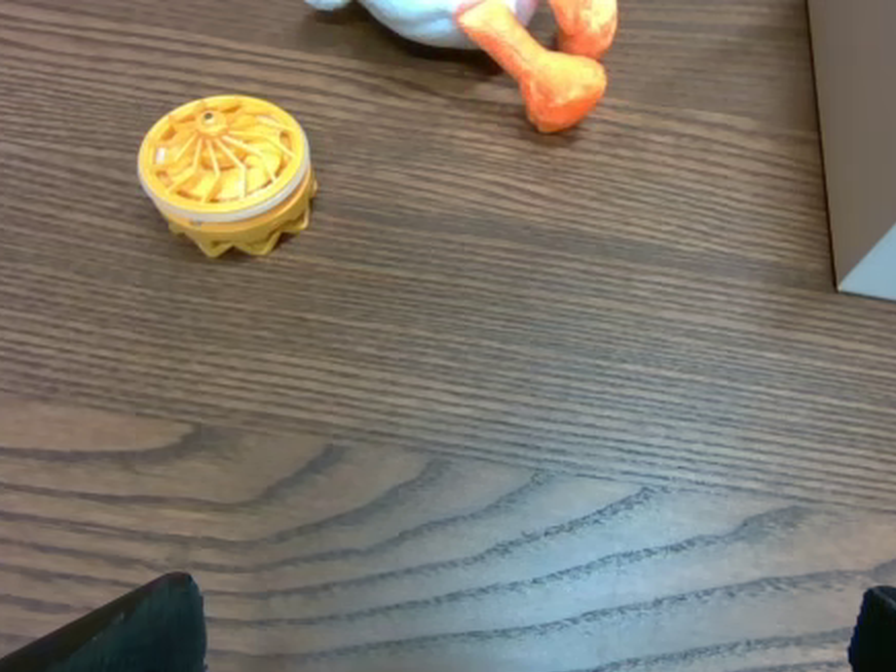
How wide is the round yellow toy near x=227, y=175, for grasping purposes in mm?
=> 50 mm
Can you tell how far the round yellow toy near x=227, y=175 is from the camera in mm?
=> 202 mm
